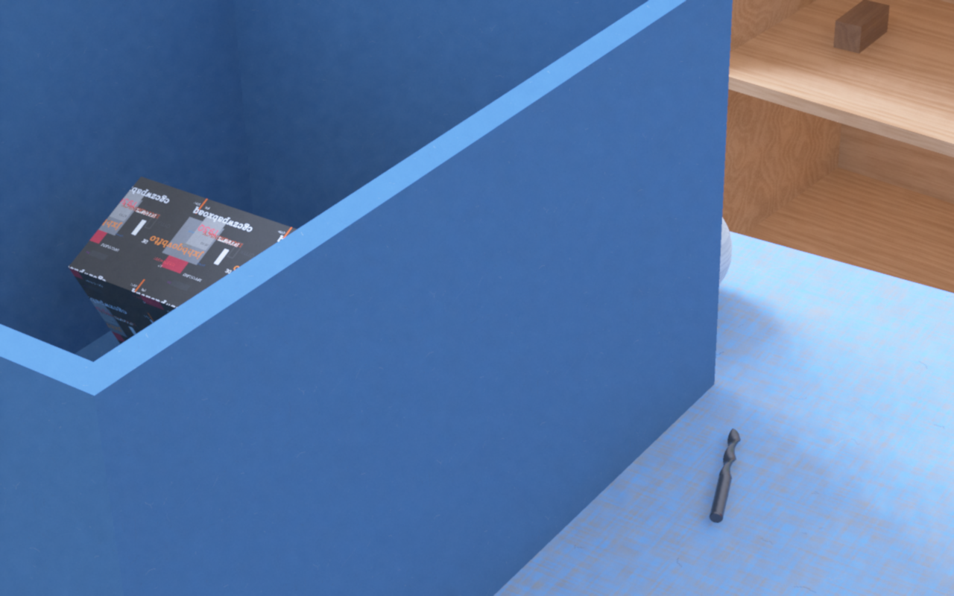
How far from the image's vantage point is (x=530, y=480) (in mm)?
851

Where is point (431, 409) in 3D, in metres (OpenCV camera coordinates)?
(-0.018, 0.043, 0.765)

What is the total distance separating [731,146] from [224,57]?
115.0 centimetres

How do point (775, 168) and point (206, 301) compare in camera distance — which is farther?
point (775, 168)

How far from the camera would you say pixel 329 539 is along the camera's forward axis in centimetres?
73.0

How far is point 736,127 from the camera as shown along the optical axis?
2.125 metres

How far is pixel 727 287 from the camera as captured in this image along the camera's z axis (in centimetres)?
106.9

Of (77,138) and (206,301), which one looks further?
(77,138)

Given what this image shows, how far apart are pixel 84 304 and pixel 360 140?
165 mm

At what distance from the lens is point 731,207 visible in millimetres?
2173

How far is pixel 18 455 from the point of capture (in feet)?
2.087

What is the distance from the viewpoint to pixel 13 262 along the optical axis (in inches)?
37.98

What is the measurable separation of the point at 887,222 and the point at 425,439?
60.94 inches

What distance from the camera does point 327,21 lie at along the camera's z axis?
3.326ft

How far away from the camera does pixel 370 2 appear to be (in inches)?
39.00

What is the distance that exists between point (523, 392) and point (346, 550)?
0.393 feet

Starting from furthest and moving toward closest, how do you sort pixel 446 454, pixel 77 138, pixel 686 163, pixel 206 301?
pixel 77 138 → pixel 686 163 → pixel 446 454 → pixel 206 301

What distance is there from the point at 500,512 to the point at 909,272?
54.47 inches

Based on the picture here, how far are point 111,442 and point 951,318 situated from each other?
559 mm

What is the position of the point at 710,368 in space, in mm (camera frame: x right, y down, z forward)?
(115, 35, 979)

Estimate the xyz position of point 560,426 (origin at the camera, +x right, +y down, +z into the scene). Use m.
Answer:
(0.036, 0.056, 0.860)

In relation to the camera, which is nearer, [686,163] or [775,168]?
[686,163]

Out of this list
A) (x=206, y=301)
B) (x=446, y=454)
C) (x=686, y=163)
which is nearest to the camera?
(x=206, y=301)
